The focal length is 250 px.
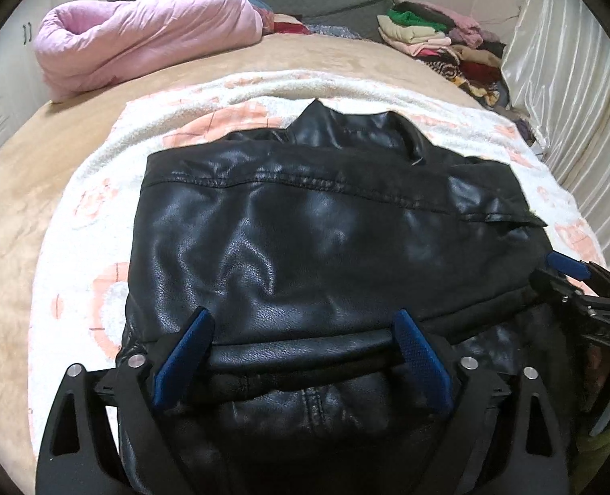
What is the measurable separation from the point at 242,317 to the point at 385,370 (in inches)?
3.60

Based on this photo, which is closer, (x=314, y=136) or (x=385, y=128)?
(x=314, y=136)

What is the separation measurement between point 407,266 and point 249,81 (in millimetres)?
399

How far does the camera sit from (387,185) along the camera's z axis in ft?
0.598

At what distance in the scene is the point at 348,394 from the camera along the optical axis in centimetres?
12.1

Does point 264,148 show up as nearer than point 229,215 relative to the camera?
No

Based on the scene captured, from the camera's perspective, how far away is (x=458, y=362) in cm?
6.5

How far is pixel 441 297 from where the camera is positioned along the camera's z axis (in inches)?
5.29

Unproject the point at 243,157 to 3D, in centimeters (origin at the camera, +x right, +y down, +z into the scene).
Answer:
(-4.5, -6.6, 17.0)

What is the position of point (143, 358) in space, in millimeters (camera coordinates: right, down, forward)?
(-56, 39, 66)

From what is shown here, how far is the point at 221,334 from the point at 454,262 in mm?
159

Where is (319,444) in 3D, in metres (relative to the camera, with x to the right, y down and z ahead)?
(0.008, 0.104, 0.100)

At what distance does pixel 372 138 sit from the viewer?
0.903 ft

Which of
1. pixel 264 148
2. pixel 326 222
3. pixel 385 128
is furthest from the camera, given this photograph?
pixel 385 128

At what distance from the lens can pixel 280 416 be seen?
111 millimetres

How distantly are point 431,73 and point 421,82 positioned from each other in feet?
1.198

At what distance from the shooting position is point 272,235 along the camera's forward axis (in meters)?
0.139

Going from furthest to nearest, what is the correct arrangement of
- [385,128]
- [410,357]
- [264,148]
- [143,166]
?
[385,128]
[143,166]
[264,148]
[410,357]

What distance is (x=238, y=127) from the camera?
10.33 inches

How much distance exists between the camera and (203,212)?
5.61 inches

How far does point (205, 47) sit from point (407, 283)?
85.4 cm

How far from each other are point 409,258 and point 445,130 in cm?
36.0

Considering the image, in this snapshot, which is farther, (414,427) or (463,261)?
(463,261)
